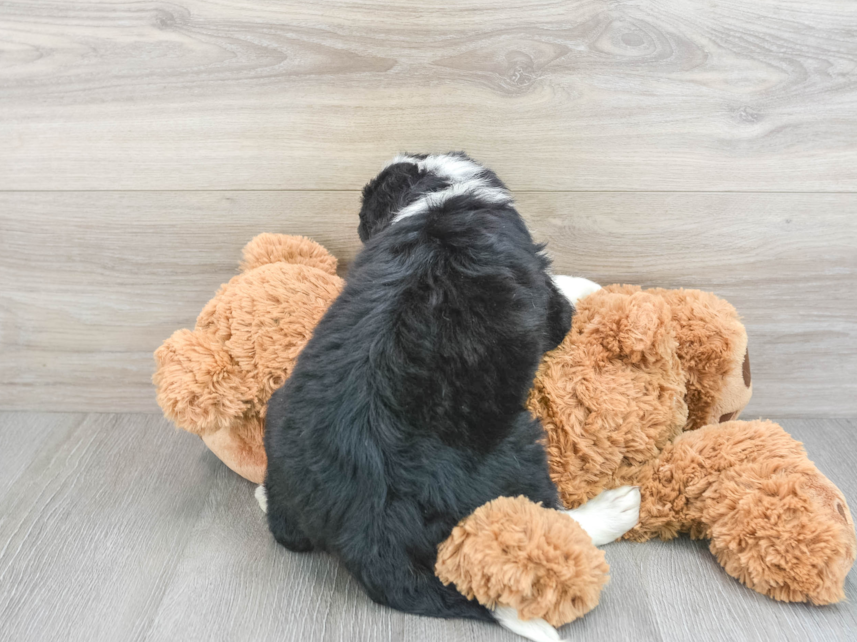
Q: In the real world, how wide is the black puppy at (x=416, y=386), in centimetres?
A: Approximately 14.5 cm
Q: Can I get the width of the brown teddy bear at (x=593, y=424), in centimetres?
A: Approximately 21.5 cm
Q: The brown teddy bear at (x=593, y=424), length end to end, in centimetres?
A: Approximately 46.5 cm
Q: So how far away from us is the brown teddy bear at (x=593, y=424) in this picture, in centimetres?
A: Approximately 59.1 cm
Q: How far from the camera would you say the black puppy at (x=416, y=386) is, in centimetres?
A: Approximately 53.7 cm
